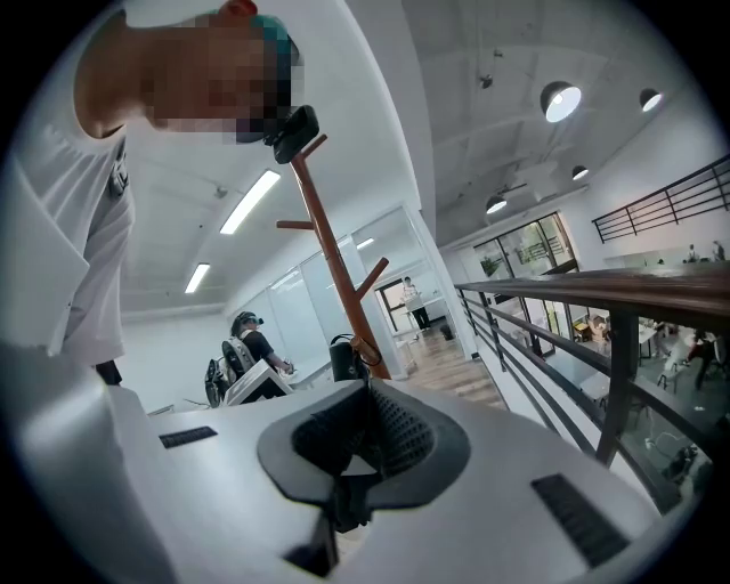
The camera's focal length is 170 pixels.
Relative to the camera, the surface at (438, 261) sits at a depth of 2.21m.
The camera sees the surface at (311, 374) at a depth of 1.65m.
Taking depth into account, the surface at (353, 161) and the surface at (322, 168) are 0.45m apart.
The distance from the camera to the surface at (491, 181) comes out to 3.34m.
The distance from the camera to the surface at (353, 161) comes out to 2.09m.
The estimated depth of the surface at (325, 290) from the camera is 2.90m.
